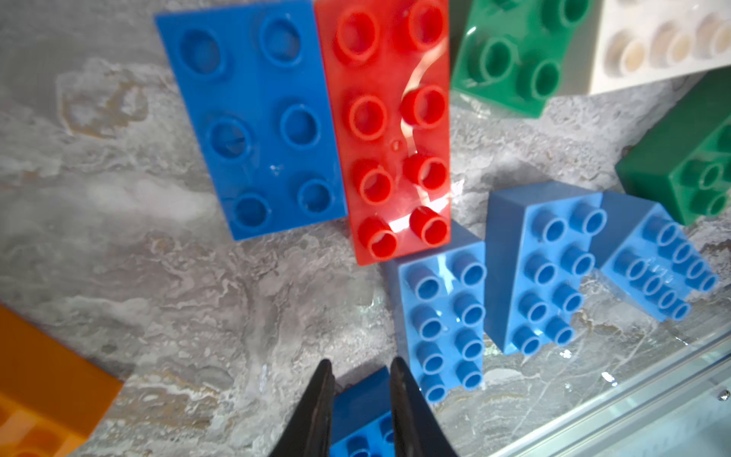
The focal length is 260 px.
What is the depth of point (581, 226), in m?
0.088
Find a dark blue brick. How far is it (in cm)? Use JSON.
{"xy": [362, 419], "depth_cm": 10.9}
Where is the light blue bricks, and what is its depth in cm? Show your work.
Pixel: (446, 317)
Edge pixels: (402, 312), (485, 314)
Size in pixels = √((485 - 402)² + (314 - 312)²) = 83 px
Actual size ≈ 3.0 cm
Distance = focal length · actual size / size in pixels = 260 · 3.0 / 83 = 9.4 cm
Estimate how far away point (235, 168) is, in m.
0.062
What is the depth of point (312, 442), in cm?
6.0
